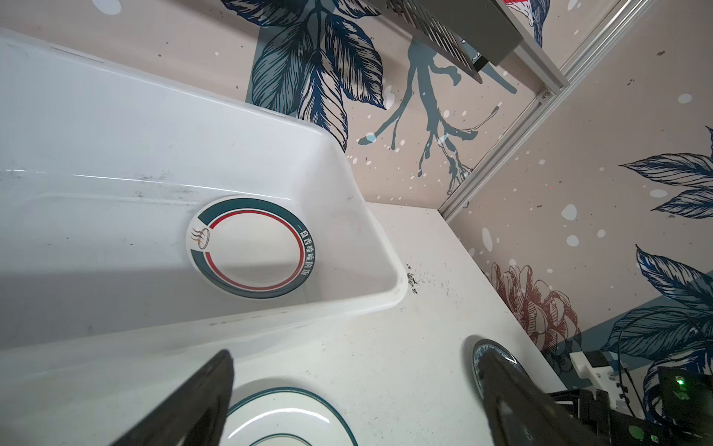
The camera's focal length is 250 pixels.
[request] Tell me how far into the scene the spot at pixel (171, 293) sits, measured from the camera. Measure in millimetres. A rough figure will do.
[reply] 291 millimeters
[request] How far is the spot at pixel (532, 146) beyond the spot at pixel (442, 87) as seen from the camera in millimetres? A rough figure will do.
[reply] 136 millimeters
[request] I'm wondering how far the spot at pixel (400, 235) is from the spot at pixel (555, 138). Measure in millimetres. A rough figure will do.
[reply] 439 millimeters
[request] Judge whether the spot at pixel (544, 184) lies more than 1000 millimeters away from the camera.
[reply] Nope
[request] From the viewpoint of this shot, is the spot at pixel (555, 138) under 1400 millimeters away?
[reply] Yep
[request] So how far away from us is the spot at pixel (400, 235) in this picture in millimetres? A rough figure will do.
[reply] 607 millimeters
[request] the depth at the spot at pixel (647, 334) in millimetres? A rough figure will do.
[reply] 476 millimeters
